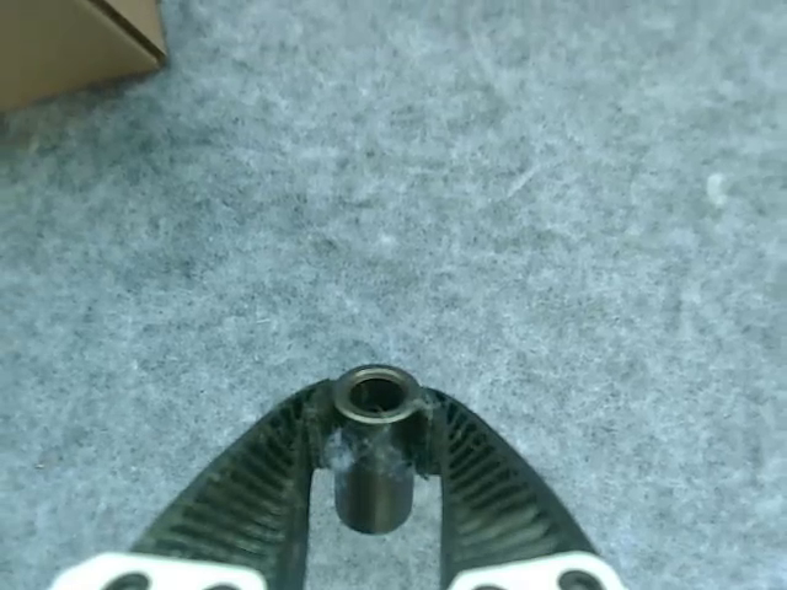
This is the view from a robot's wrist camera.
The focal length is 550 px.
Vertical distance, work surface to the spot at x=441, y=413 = 4.6 cm.
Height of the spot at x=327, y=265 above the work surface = 0.0 cm.
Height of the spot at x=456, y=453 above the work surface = 5.6 cm.
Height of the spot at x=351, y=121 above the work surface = 0.0 cm.
